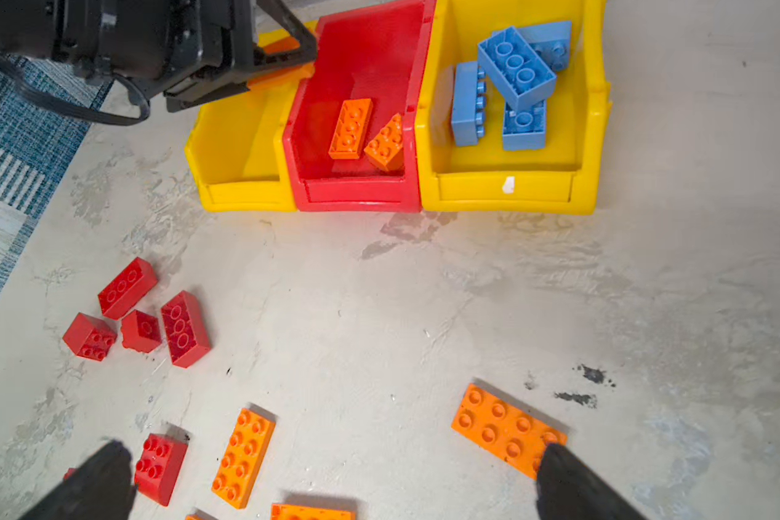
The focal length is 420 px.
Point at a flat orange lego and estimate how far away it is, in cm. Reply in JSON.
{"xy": [498, 424], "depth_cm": 27.3}
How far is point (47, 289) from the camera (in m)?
0.57
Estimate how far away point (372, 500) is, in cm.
29.5
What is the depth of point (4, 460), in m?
0.47
